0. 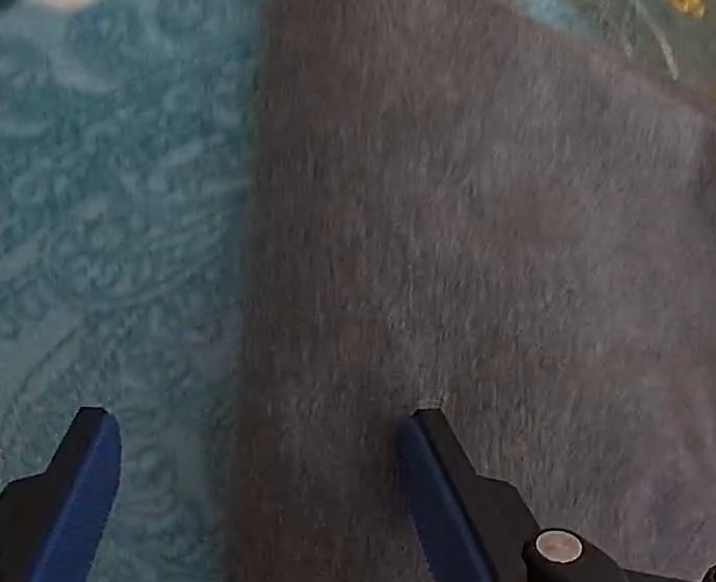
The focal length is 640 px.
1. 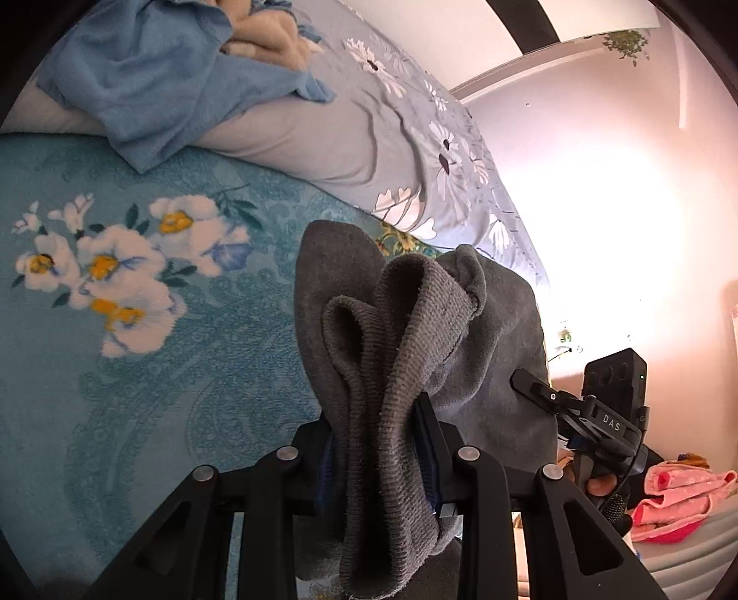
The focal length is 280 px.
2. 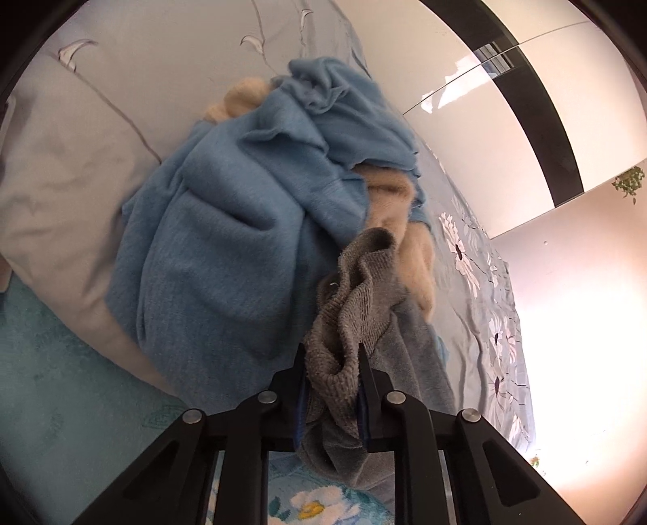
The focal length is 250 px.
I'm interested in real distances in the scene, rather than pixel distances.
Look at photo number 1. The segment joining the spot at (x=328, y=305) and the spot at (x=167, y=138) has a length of twenty-two centimetres.
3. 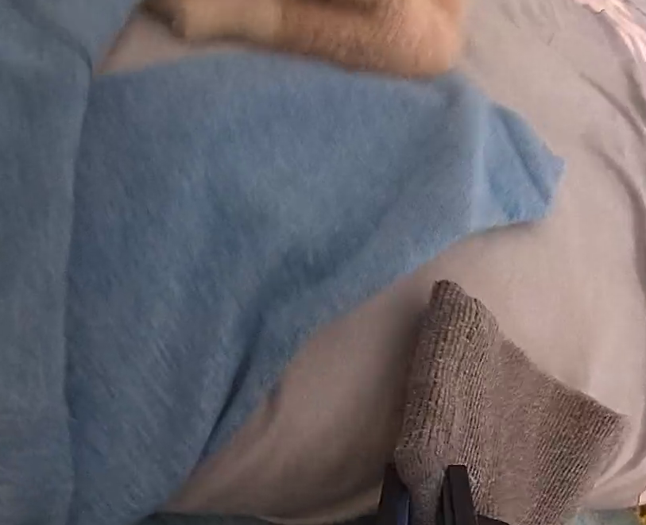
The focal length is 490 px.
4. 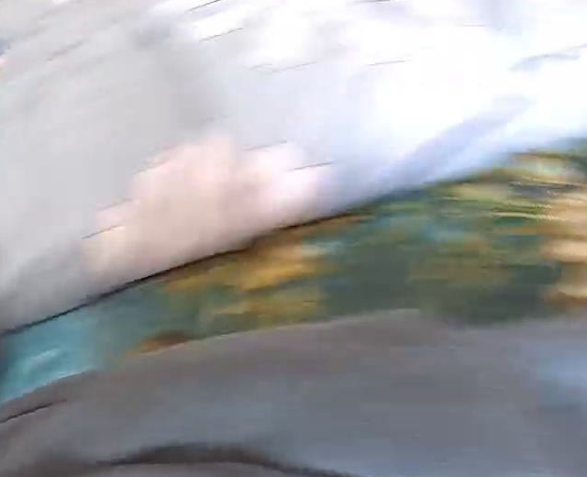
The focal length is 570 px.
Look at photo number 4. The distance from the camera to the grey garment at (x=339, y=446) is nineteen centimetres.
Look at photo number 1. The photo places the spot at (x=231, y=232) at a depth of twenty-two centimetres.
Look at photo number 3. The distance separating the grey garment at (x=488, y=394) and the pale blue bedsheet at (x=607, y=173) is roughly sixteen centimetres.
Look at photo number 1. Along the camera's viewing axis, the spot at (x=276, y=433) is twenty-one centimetres out.
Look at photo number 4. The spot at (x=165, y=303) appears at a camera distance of twenty-seven centimetres.
